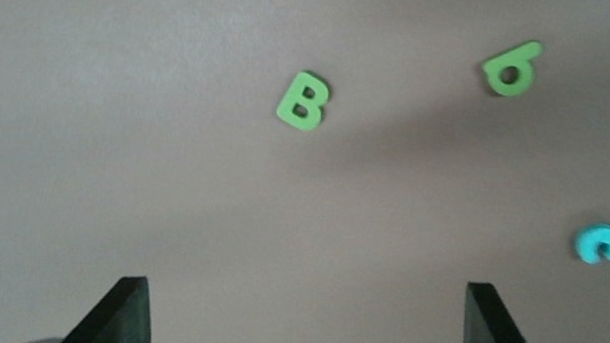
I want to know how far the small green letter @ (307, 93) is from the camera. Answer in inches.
Its depth is about 12.6in.
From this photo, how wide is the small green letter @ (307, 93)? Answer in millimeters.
24mm wide.
